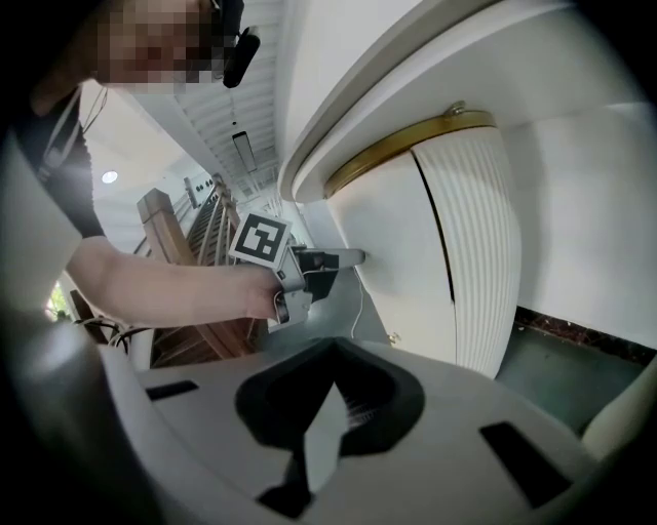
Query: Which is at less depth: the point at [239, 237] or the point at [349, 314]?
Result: point at [239, 237]
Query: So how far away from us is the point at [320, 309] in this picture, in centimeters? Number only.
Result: 144.5
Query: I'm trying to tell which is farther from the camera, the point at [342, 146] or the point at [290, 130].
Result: point at [290, 130]
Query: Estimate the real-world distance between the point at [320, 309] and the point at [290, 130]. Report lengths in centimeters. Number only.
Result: 222.5
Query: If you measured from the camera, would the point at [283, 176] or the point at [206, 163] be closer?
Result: point at [283, 176]
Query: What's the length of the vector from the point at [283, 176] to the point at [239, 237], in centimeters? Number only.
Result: 10.6
